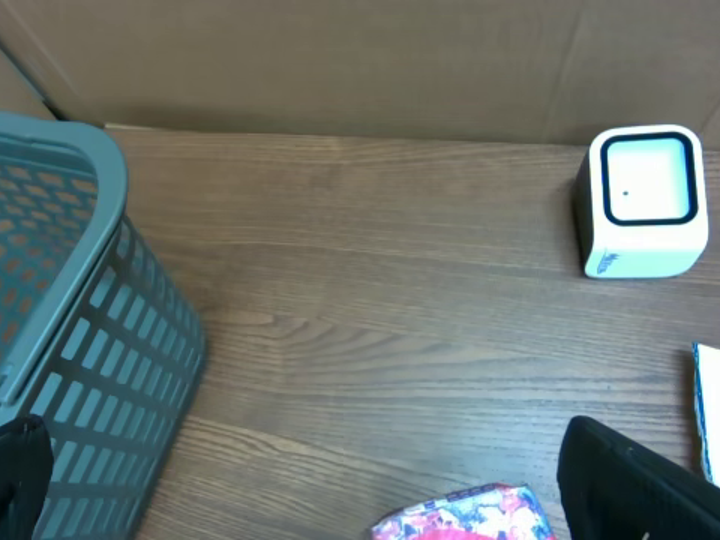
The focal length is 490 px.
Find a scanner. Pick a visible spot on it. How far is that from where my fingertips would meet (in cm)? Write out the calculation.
Where the fingertips would meet: at (292, 443), depth ≈ 9.5 cm
Scanner: at (645, 201), depth ≈ 43.0 cm
Ahead = object depth - fingertip depth = 43.0 - 9.5 = 33.5 cm
Right of the fingertips ≈ 31.1 cm
Down from the fingertips ≈ -9.5 cm
Total distance = √(ahead² + right² + down²) = √(33.5² + 31.1² + (-9.5)²) = 46.7 cm
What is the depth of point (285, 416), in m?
0.49
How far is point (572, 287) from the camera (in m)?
0.48
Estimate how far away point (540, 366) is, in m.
0.46
